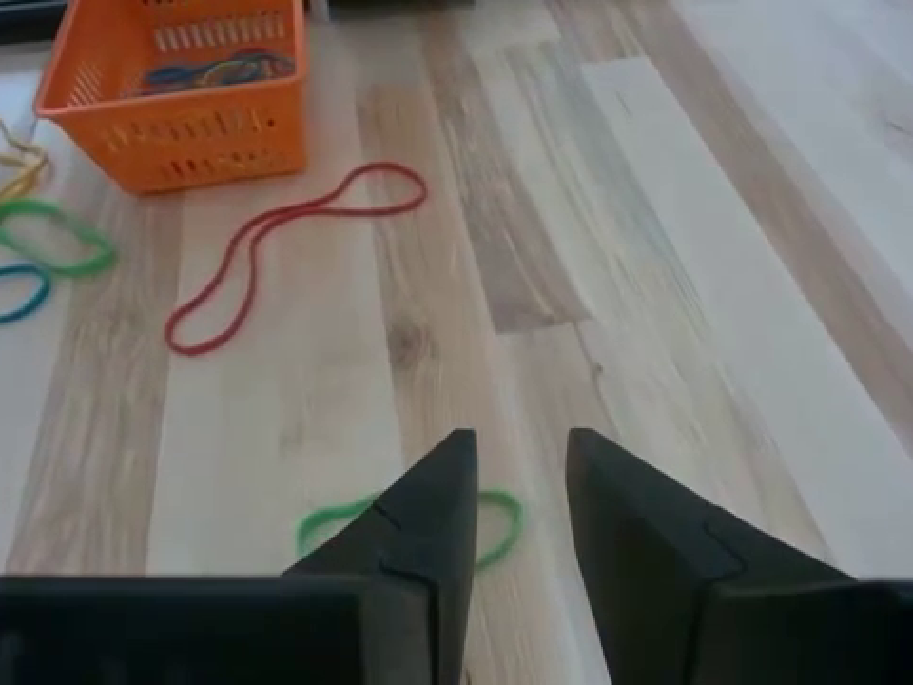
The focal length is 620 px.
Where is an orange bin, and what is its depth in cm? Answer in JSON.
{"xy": [210, 134], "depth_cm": 27.4}
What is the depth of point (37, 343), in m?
0.253
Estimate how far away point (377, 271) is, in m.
0.272
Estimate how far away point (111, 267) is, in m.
0.277
